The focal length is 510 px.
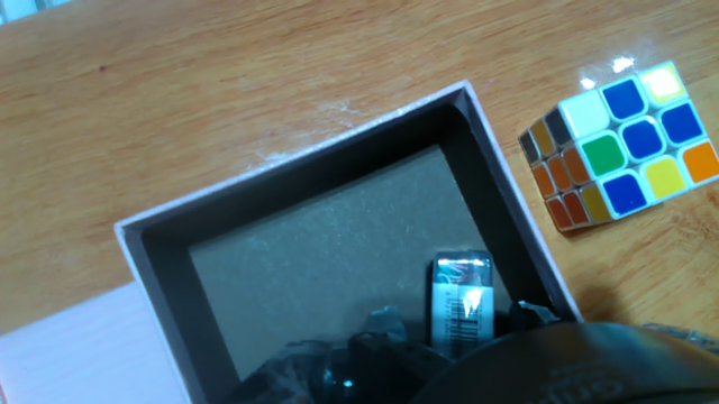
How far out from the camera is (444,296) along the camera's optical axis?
209 mm

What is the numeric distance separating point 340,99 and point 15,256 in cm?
18.3

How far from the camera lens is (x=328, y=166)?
227 mm

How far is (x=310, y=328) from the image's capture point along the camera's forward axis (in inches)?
10.03

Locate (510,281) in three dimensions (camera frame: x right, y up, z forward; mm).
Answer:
(71, -37, 250)

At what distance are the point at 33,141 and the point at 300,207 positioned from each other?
14.2cm

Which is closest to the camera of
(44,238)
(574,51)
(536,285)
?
(536,285)

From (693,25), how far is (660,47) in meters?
0.03

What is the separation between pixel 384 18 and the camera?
0.28m

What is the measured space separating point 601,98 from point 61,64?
26.7 centimetres

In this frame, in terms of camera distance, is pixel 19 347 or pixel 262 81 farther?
pixel 262 81

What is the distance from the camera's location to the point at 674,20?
0.934 feet

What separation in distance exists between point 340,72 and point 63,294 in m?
0.18

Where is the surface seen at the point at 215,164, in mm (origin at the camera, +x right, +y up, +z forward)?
(-79, 21, 265)

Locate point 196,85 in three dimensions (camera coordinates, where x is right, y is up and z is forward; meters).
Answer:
(-0.090, 0.063, 0.270)

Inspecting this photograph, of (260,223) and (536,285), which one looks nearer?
(536,285)

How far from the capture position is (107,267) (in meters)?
0.26

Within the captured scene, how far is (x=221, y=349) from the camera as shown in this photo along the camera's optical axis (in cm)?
24.3

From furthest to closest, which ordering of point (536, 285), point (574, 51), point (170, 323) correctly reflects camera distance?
1. point (574, 51)
2. point (536, 285)
3. point (170, 323)

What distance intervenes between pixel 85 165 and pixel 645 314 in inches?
11.75

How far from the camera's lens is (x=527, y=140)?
0.859 feet

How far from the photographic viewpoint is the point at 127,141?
0.27 metres

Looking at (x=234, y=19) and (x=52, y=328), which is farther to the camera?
(x=234, y=19)
